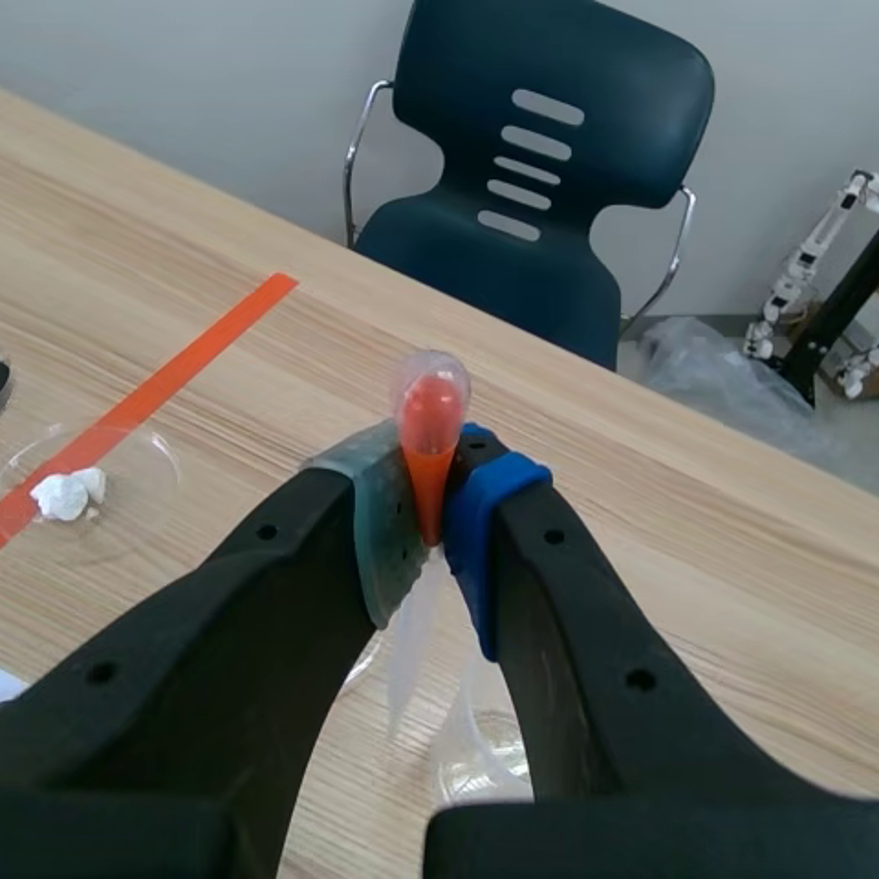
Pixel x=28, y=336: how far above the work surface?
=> ~0.0 in
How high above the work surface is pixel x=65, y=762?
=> ~11.7 in
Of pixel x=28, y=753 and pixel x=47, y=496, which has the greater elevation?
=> Pixel x=28, y=753
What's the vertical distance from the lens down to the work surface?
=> ~14.2 in
